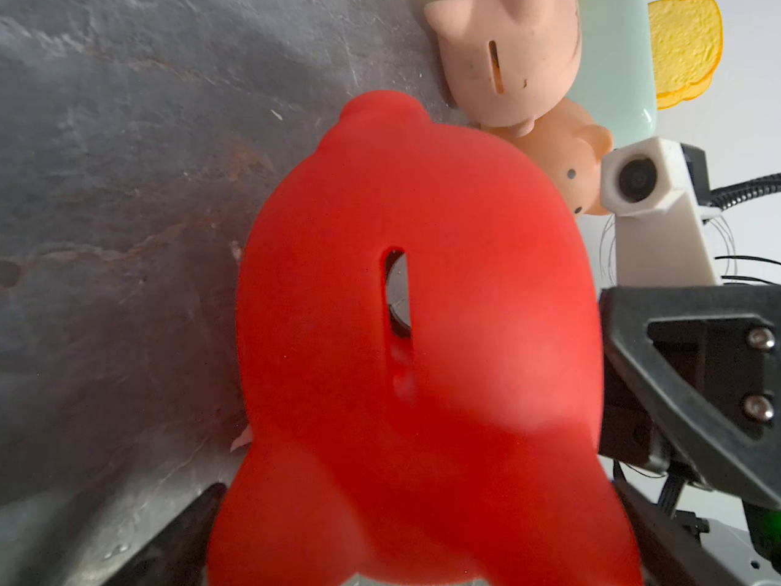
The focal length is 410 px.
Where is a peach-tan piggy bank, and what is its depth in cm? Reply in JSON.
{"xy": [503, 20], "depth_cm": 25.7}
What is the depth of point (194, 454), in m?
0.115
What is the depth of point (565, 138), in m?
0.329
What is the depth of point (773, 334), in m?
0.135
